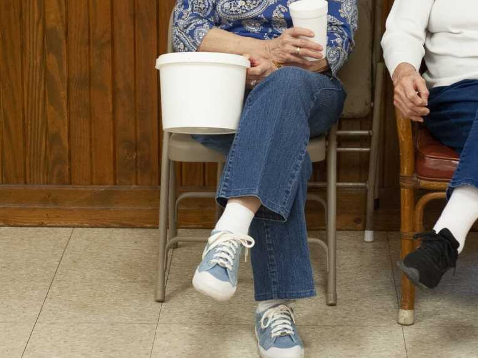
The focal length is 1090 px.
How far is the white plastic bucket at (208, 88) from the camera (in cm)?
238.9
